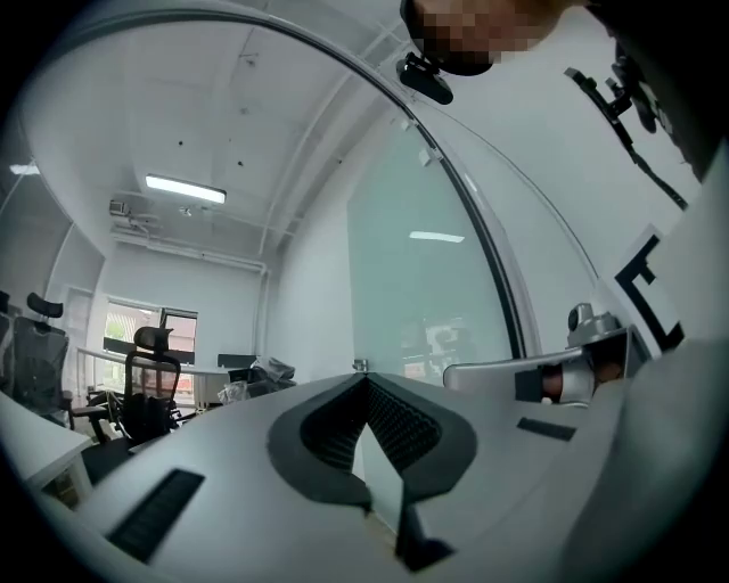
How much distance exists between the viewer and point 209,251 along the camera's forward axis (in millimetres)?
2755

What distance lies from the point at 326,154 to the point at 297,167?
554mm

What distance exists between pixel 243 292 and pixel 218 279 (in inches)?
24.19

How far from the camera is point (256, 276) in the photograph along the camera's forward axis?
11.872 ft

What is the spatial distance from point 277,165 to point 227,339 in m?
3.354

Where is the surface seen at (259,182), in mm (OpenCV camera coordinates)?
(-1817, -1882, 2390)

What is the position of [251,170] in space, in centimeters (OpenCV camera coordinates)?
(-184.4, -198.0, 214.2)

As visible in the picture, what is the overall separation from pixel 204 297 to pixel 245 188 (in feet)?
7.555

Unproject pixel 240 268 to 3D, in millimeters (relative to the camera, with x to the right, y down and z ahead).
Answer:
(-2815, -544, 3399)

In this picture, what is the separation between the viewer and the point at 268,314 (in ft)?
11.545

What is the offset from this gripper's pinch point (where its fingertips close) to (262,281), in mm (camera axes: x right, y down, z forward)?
(-2385, -292, 3540)

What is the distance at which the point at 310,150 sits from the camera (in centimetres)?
203.6

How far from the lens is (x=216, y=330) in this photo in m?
2.784

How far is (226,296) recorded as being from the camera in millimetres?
3066

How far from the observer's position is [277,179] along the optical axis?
2.417 meters

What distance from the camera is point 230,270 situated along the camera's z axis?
3242mm

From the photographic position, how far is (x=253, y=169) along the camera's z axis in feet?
7.015

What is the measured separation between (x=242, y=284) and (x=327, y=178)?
284.5 cm

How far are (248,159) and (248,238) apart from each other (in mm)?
1994
